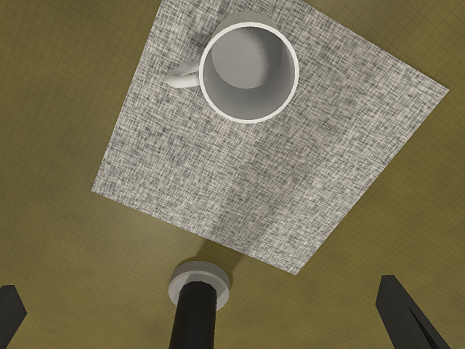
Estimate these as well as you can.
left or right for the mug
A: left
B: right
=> B
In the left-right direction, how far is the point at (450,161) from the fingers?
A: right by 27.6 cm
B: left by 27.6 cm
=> A
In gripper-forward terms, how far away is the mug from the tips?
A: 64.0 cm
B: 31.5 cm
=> B
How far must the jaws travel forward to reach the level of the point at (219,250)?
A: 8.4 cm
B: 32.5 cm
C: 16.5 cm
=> B
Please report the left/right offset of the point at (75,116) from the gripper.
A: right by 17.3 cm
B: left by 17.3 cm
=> B
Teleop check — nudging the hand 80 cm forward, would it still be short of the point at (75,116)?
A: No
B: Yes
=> A
